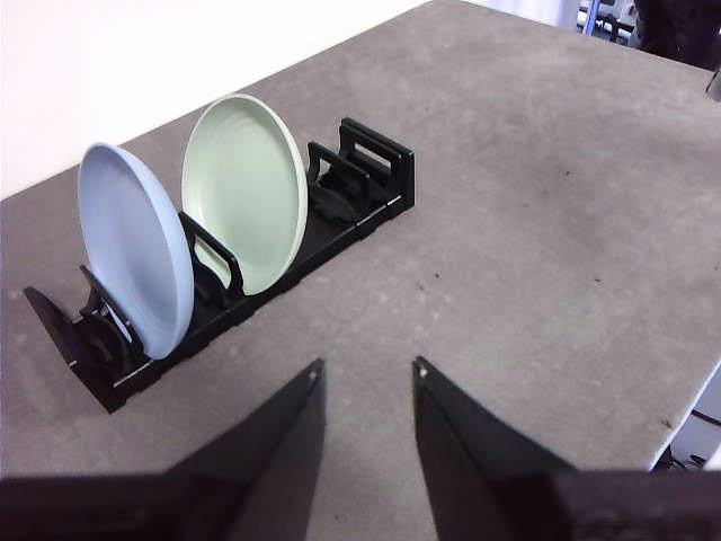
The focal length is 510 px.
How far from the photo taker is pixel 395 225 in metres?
0.610

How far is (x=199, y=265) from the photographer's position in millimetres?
550

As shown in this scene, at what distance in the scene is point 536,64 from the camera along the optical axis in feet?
2.797

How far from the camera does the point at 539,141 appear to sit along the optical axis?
0.706 m

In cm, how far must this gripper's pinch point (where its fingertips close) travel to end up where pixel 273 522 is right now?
5.2

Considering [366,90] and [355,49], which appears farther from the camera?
[355,49]

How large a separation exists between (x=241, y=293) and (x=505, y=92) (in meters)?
0.535

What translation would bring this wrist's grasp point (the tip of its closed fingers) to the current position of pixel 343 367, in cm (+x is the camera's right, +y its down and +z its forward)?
(-2.5, 6.4, 34.9)

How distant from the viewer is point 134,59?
2.391 feet

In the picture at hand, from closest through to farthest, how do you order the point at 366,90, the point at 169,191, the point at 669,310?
the point at 669,310 → the point at 169,191 → the point at 366,90

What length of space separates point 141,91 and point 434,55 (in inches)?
19.10

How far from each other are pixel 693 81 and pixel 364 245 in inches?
23.53

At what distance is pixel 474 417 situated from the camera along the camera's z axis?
97mm

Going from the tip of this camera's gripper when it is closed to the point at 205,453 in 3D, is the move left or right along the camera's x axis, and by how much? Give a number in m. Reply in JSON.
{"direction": "left", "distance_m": 0.027}

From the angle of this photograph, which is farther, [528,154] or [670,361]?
[528,154]

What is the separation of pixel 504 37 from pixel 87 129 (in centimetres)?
71.0

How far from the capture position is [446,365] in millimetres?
474

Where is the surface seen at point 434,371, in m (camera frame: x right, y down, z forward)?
(0.016, 0.024, 0.125)

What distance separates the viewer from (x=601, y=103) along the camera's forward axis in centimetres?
76.1

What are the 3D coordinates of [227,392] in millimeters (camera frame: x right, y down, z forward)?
(-131, 112, 473)

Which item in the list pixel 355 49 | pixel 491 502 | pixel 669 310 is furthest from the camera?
pixel 355 49

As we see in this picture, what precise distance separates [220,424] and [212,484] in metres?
0.422

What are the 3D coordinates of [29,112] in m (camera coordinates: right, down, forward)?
(-0.443, -0.208, 0.669)

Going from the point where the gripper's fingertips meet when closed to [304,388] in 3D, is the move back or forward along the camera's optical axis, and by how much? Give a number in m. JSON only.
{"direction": "back", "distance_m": 0.023}

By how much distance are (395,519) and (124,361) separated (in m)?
0.283

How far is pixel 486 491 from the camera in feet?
0.251

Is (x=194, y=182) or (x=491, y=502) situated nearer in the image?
(x=491, y=502)
